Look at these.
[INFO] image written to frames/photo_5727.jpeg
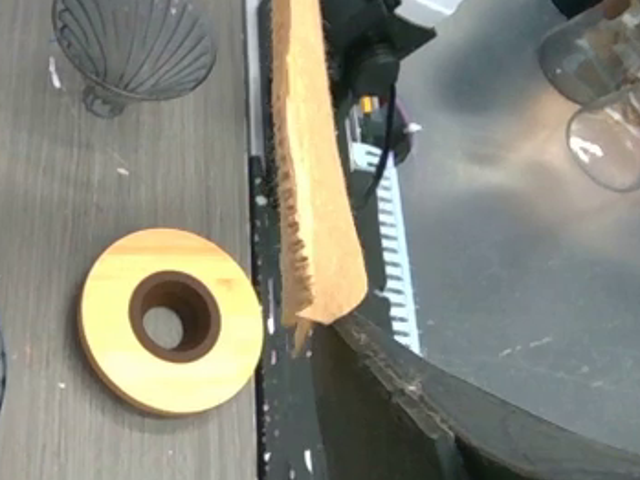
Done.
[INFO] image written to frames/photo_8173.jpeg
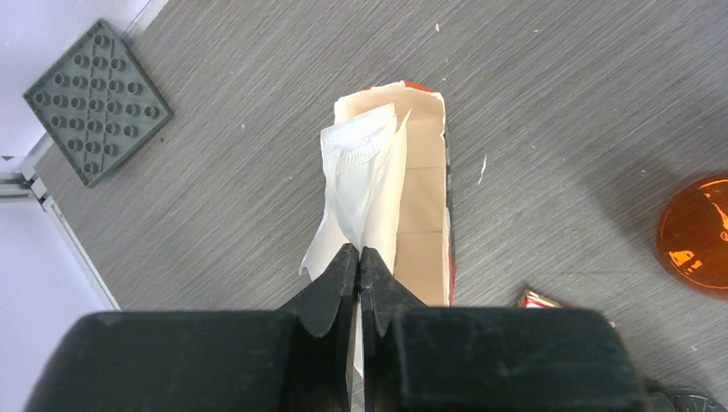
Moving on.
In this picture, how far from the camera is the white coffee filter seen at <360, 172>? 154 millimeters
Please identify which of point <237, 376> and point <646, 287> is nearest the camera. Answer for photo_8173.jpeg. point <237, 376>
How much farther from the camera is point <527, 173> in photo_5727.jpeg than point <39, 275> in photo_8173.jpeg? 288 millimeters
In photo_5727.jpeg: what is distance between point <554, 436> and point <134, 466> 414 millimeters
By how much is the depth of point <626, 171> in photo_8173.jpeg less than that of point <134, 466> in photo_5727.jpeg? 189 millimeters
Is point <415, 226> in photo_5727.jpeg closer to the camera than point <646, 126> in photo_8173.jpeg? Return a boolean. false
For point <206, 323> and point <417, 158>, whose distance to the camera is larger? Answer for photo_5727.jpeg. point <417, 158>
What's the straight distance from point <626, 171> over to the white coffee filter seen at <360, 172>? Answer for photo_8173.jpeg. 233 millimeters
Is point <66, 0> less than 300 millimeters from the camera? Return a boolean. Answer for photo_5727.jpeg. false
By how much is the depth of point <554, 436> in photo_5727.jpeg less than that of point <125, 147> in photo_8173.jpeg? 306 millimeters
